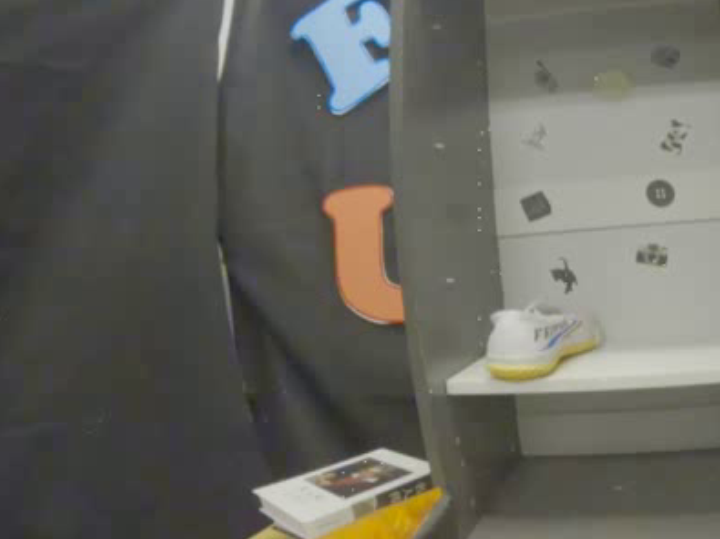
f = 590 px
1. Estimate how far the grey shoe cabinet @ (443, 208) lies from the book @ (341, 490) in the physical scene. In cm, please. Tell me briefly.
It's about 51.2 cm.
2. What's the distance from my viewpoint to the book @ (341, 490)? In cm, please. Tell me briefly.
84.0 cm.
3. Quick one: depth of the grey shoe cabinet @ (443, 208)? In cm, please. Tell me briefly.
Somewhere near 65.3 cm.
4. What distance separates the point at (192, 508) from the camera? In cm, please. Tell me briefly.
Looks like 116.2 cm.
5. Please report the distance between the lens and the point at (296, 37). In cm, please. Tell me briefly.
123.5 cm, roughly.
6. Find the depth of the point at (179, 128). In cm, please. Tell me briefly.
Roughly 122.7 cm.
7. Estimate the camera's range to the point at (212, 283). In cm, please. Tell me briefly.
The depth is 130.0 cm.
